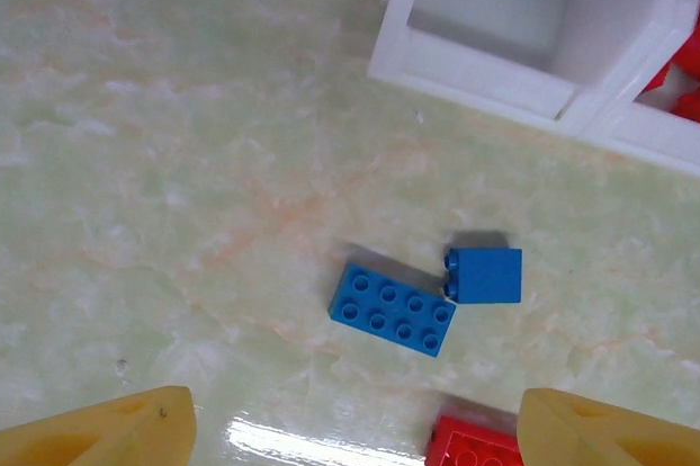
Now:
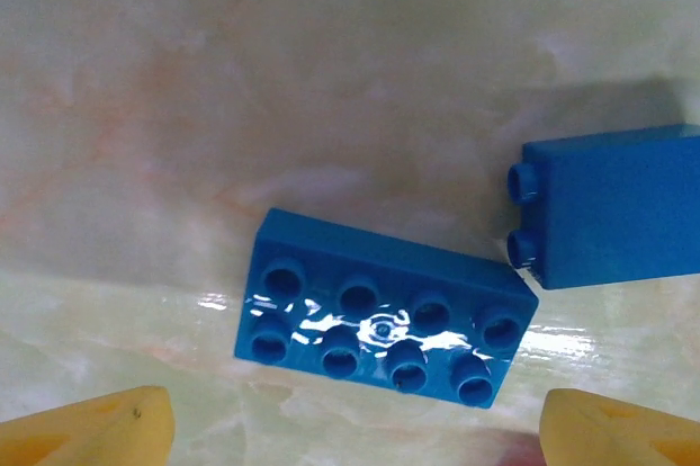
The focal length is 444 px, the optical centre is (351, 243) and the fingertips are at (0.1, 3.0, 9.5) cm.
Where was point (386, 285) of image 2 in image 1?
[399, 291]
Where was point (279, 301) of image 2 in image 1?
[358, 292]
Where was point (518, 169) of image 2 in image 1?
[448, 256]
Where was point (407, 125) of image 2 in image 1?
[407, 235]
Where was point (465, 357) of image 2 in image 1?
[427, 328]
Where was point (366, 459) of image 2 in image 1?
[369, 406]
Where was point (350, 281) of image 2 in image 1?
[387, 286]
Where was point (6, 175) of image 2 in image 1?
[236, 232]
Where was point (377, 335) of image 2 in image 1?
[393, 313]
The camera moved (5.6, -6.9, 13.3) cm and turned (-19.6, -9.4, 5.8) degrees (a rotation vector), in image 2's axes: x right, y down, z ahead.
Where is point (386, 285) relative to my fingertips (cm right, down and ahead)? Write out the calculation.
In image 1: (399, 291)
Lens distortion: small
Without the rotation = (399, 291) rotated by (19.6, 9.4, -5.8) degrees = (474, 127)
Parallax in y = 127 - 285 = -158 px
Pixels from centre = 127 - 243 = -116 px
Depth = (focal length · move down - pixels from centre · move ahead) / parallax = (444 · (-6.9) - (-116) · 13.3) / (-158) = (-3063.6 - (-1542.8)) / (-158) = -1520.8 / (-158) = 9.6 cm
Right of the camera = (x - centre x) · depth / focal length = (386 - 351) · 9.6 / 444 = 0.8 cm
Down from the camera = (y - centre y) · depth / focal length = (285 - 243) · 9.6 / 444 = 0.9 cm
Offset = (right, down, depth) - fingertips = (0.8, 0.9, 9.6) - (0.1, 3.0, 9.5) = (0.7, -2.1, 0.1) cm
Would the fingertips close on that exact spot? maybe
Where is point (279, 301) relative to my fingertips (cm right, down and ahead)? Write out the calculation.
In image 1: (358, 292)
Lens distortion: small
Without the rotation = (358, 292) rotated by (19.6, 9.4, -5.8) degrees = (430, 133)
Parallax in y = 133 - 301 = -168 px
Pixels from centre = 133 - 243 = -110 px
Depth = (focal length · move down - pixels from centre · move ahead) / parallax = (444 · (-6.9) - (-110) · 13.3) / (-168) = (-3063.6 - (-1463)) / (-168) = -1600.6 / (-168) = 9.5 cm
Right of the camera = (x - centre x) · depth / focal length = (279 - 351) · 9.5 / 444 = -1.5 cm
Down from the camera = (y - centre y) · depth / focal length = (301 - 243) · 9.5 / 444 = 1.2 cm
Offset = (right, down, depth) - fingertips = (-1.5, 1.2, 9.5) - (0.1, 3.0, 9.5) = (-1.6, -1.8, 0.0) cm
Would the fingertips close on that exact spot? maybe
